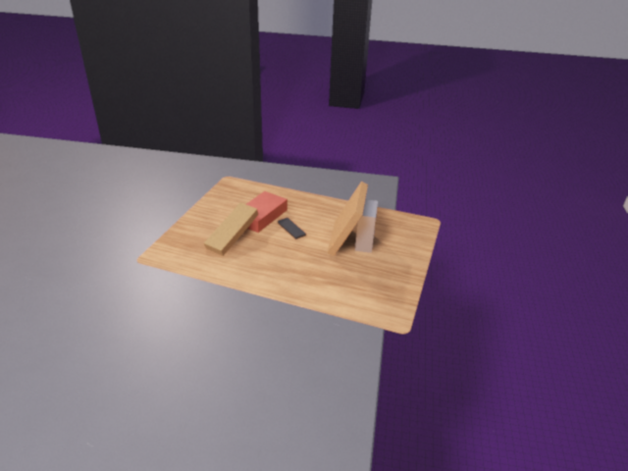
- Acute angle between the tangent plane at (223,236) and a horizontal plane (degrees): 16
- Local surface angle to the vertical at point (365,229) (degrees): 0
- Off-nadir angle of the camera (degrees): 55
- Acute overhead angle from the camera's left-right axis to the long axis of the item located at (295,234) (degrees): 55
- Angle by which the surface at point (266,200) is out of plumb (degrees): 90
